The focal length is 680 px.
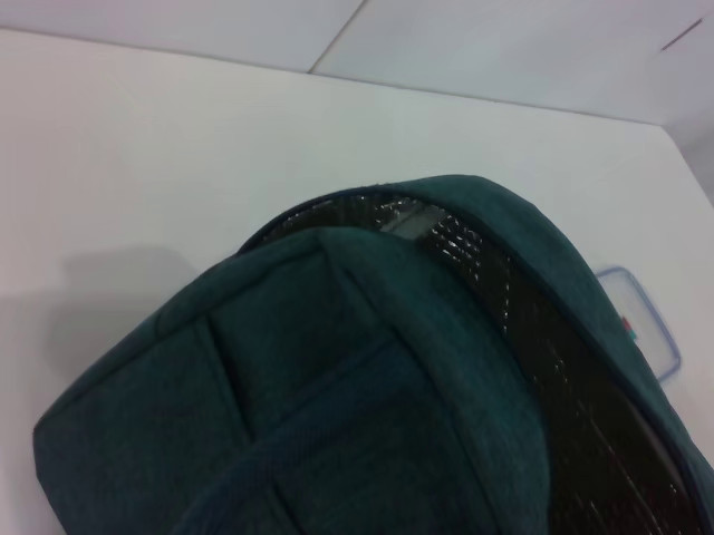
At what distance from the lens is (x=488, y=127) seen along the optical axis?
2.052 ft

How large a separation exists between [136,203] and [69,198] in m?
0.034

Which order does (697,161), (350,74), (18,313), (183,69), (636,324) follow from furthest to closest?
(697,161), (636,324), (350,74), (183,69), (18,313)

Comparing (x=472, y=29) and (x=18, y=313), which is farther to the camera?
(x=472, y=29)

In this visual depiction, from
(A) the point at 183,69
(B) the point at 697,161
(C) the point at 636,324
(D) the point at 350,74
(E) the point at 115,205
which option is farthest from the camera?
(B) the point at 697,161

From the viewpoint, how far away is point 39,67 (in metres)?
0.369

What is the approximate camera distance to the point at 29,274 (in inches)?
12.28

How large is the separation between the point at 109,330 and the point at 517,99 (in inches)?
18.98

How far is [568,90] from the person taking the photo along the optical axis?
0.692 metres

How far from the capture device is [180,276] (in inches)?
14.09

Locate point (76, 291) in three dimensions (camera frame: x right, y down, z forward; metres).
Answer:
(-0.128, 0.009, 0.321)

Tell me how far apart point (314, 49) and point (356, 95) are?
0.199 ft

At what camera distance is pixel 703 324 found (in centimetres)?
70.3

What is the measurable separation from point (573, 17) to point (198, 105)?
328 millimetres

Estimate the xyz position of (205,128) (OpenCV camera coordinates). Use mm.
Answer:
(-89, -88, 419)

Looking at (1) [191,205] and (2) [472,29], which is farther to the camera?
(2) [472,29]

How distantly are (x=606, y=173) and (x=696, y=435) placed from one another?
0.283 m

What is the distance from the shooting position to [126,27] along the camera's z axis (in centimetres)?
39.8

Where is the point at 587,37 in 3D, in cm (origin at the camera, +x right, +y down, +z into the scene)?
(20.8, -20.6, 60.3)

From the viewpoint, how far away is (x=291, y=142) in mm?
459

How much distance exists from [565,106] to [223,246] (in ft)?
1.571

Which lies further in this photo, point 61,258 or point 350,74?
point 350,74

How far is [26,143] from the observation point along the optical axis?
342 mm
